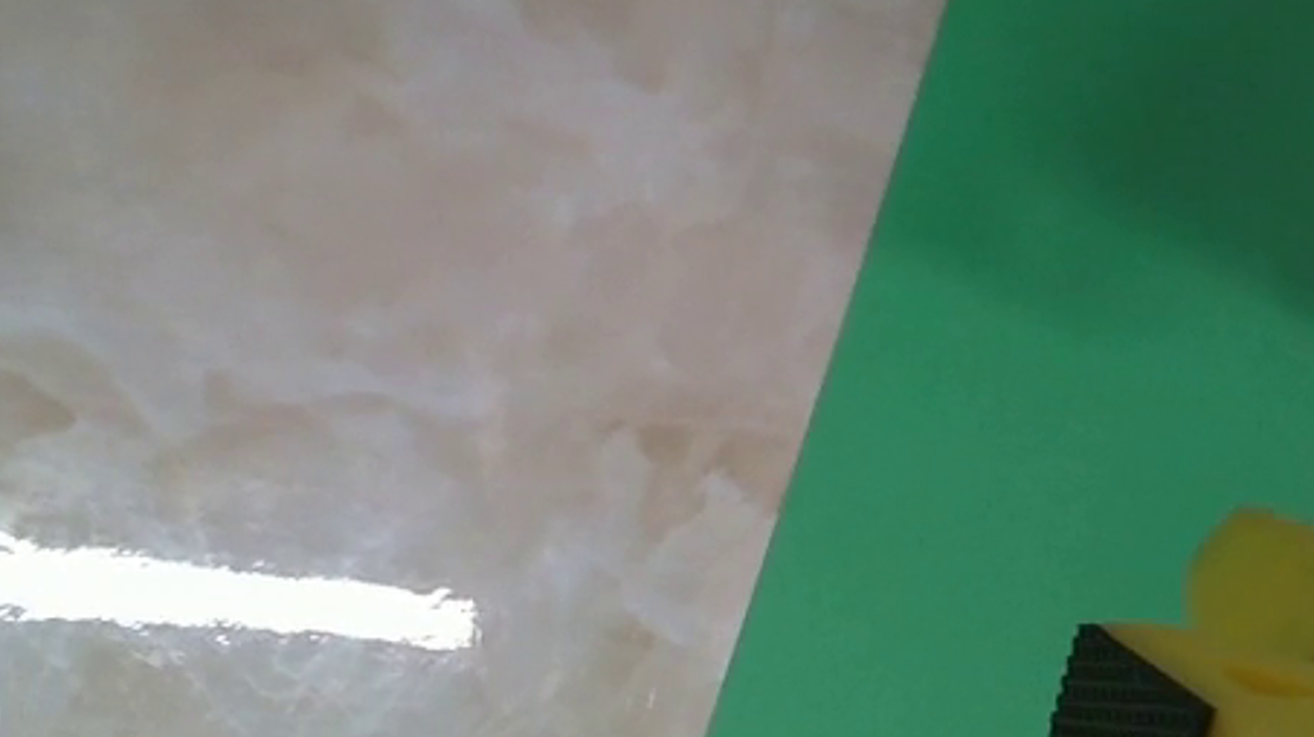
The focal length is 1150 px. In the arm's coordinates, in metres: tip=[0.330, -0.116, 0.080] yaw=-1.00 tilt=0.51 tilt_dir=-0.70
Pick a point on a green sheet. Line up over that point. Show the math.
Green sheet: pixel (1173, 204)
Where the gripper would land: (277, 377)
Gap right in the picture ≈ 0.179 m
Gap up in the picture ≈ 0.004 m
Picture right, in the arm's axes = (cos(yaw), sin(yaw)) = (cos(-1.00), sin(-1.00)) = (0.540, -0.841)
Picture up, in the arm's axes = (-sin(yaw), cos(yaw)) = (0.841, 0.540)
Move = gap right * picture right + gap up * picture up = 0.179 * (0.540, -0.841) + 0.004 * (0.841, 0.540) = (0.100, -0.148) m
Goal = tip + move = (0.330, -0.116) + (0.100, -0.148) = (0.430, -0.264) m
Distance to move = sqrt(0.100^2 + (-0.148)^2) = 0.179 m
Lined up before moving (within 0.02 m)? 0.179 >= 0.02, so no
